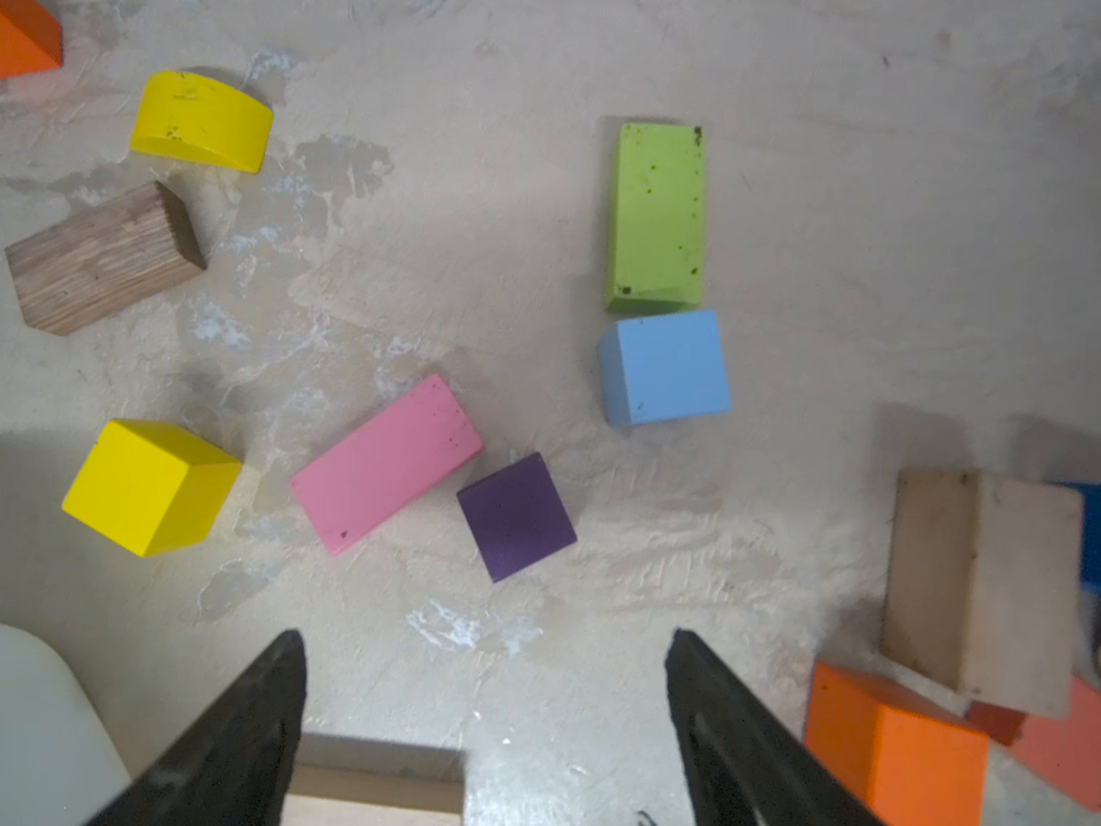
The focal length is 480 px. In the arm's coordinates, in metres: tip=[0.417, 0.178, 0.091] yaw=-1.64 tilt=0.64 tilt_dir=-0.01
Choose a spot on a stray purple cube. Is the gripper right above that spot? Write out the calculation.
Stray purple cube: at (515, 514)
Where the gripper would land: (499, 591)
Offset right in the picture ≈ 0.005 m
Offset up in the picture ≈ 0.025 m
Picture right, in the arm's axes = (cos(yaw), sin(yaw)) = (cos(-1.64), sin(-1.64)) = (-0.069, -0.998)
Picture up, in the arm's axes = (-sin(yaw), cos(yaw)) = (0.998, -0.069)
Move = offset right · picture right + offset up · picture up = 0.005 · (-0.069, -0.998) + 0.025 · (0.998, -0.069) = (0.025, -0.007) m
New position = tip + move = (0.417, 0.178) + (0.025, -0.007) = (0.442, 0.171) m
Length of the move = √(0.025² + (-0.007)²) = 0.026 m
Lined up (within 0.02 m)? 0.026 ≥ 0.02, so no
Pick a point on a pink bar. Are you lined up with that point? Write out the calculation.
Pink bar: at (384, 463)
Where the gripper would land: (499, 591)
Offset right in the picture ≈ -0.038 m
Offset up in the picture ≈ 0.040 m
Picture right, in the arm's axes = (cos(yaw), sin(yaw)) = (cos(-1.64), sin(-1.64)) = (-0.069, -0.998)
Picture up, in the arm's axes = (-sin(yaw), cos(yaw)) = (0.998, -0.069)
Move = offset right · picture right + offset up · picture up = -0.038 · (-0.069, -0.998) + 0.040 · (0.998, -0.069) = (0.043, 0.035) m
New position = tip + move = (0.417, 0.178) + (0.043, 0.035) = (0.460, 0.213) m
Length of the move = √(0.043² + 0.035²) = 0.055 m
Lined up (within 0.02 m)? 0.055 ≥ 0.02, so no
